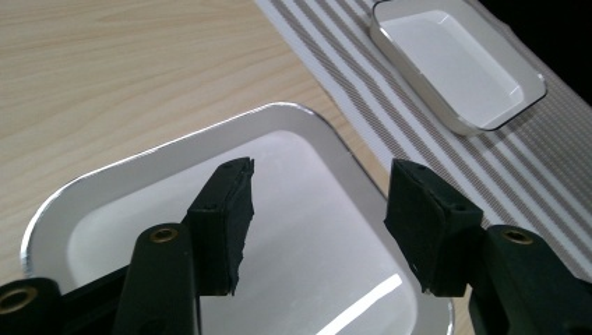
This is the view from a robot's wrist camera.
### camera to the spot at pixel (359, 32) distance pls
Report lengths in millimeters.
Approximately 276 mm.

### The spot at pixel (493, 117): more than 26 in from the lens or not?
no

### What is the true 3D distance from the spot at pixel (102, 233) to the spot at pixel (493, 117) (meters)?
Roughly 0.312 m in a straight line.

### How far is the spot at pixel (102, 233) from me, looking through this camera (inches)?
The depth is 5.4 in.

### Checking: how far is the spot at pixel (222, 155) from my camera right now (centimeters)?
Around 17.2 cm.

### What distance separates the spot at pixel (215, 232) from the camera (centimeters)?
Somewhere near 7.1 cm.

